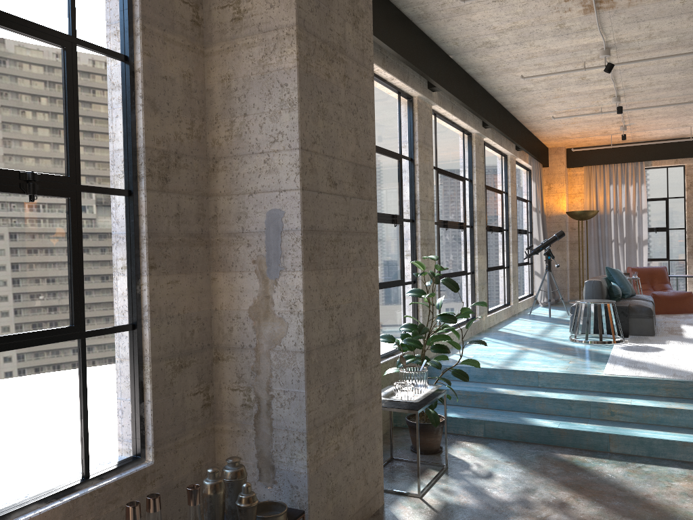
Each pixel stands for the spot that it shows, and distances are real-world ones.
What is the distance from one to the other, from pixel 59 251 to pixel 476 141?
657cm

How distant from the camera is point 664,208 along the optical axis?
1210 centimetres

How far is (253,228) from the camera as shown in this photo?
10.1ft

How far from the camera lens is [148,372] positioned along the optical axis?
2815mm

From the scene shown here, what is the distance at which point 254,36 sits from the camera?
304cm

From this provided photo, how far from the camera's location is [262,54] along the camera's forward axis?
303cm

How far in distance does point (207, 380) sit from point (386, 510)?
4.66 feet

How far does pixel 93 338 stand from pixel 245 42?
163cm

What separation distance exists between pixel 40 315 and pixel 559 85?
7.07m

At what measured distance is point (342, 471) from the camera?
3.28 meters

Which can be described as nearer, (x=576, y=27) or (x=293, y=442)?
(x=293, y=442)

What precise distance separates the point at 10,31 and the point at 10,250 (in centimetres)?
84

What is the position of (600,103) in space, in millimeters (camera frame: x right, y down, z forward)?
(3693, -2277, 8722)

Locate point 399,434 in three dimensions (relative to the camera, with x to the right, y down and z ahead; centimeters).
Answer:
(46, 151, 520)

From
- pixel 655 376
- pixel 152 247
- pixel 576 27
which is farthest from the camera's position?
pixel 576 27

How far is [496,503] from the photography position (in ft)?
12.3

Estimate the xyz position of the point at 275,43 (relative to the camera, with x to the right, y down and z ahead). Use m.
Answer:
(-0.35, -1.08, 2.99)

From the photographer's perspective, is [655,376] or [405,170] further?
[405,170]

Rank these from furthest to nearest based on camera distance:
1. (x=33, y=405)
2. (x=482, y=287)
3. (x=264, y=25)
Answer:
(x=482, y=287) > (x=264, y=25) > (x=33, y=405)

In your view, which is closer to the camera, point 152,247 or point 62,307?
point 62,307

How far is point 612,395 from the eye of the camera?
16.9 ft

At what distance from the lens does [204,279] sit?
3.15m

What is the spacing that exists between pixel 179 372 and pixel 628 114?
886 cm
